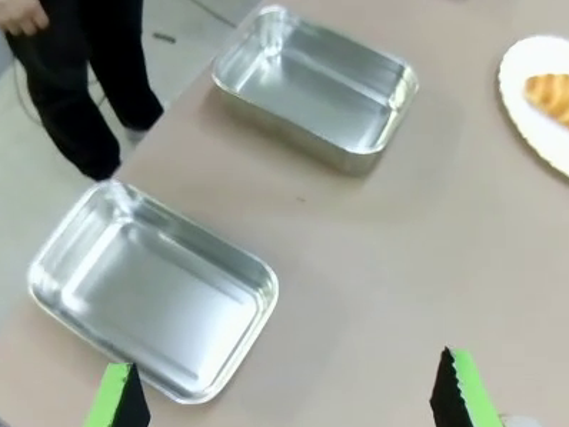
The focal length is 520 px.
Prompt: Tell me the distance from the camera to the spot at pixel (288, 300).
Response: approximately 45.0 cm

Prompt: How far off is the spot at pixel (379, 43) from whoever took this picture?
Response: approximately 59.0 cm

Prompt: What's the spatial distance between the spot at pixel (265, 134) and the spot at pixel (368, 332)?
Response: approximately 21.9 cm

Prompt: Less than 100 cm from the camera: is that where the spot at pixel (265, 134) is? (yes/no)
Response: yes

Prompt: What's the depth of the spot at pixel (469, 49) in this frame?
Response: approximately 60.0 cm

